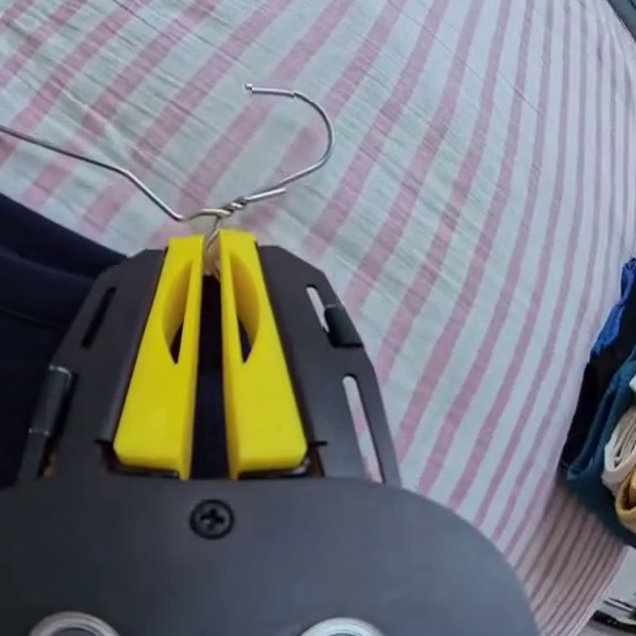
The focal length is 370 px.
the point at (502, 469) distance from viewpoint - 26.6 centimeters.
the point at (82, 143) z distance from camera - 14.7 centimeters.
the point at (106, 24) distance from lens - 14.6 centimeters.
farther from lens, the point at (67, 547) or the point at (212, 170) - The point at (212, 170).
